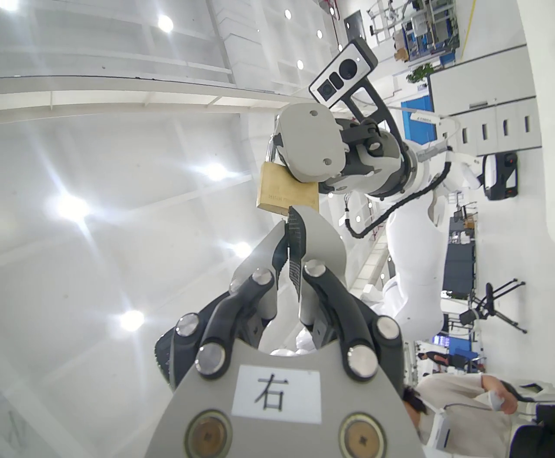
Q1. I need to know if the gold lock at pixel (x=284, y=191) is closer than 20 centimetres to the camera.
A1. yes

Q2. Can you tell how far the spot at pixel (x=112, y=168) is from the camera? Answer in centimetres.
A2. 290.1 centimetres

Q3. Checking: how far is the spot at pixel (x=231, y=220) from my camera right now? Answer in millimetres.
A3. 4324 millimetres

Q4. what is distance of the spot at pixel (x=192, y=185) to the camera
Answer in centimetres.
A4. 373.3 centimetres

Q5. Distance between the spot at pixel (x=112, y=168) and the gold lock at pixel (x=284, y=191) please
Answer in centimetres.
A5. 380.7 centimetres

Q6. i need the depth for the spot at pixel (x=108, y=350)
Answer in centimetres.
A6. 259.1 centimetres

